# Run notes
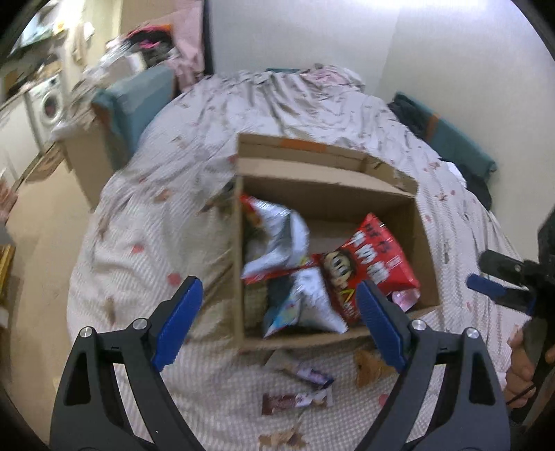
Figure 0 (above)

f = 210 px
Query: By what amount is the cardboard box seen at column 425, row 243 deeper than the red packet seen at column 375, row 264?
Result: 61 mm
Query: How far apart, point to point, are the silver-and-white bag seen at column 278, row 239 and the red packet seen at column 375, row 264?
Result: 109 mm
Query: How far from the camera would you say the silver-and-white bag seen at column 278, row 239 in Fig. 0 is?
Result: 229 mm
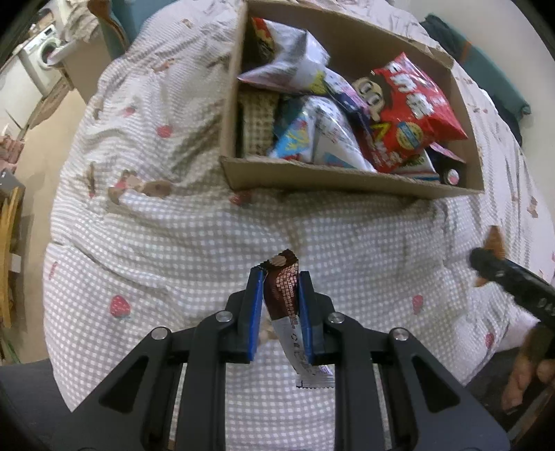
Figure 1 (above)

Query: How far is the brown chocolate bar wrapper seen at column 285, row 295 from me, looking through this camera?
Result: 110 mm
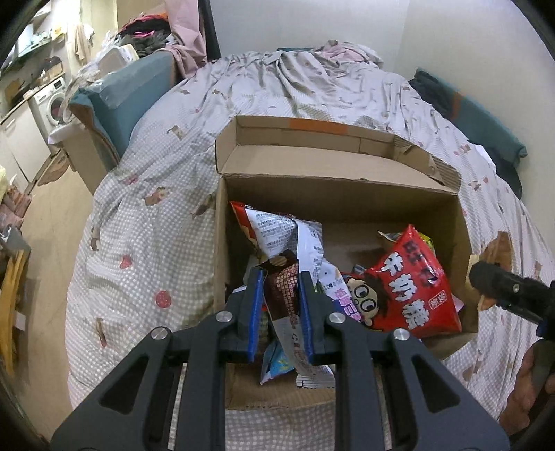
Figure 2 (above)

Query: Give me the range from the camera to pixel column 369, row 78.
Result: 827 mm
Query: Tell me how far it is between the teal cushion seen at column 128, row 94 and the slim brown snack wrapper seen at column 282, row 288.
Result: 476 mm
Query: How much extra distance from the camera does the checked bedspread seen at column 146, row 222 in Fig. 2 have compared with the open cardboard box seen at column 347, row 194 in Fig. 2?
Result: 84 mm
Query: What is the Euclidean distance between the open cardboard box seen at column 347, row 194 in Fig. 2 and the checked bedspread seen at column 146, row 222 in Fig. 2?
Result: 284 mm
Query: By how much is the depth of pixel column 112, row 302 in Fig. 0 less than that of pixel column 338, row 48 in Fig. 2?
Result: 770 mm
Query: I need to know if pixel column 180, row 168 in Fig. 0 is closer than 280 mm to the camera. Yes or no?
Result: No
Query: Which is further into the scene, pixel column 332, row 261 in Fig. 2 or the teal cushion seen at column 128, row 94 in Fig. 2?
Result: The teal cushion seen at column 128, row 94 in Fig. 2
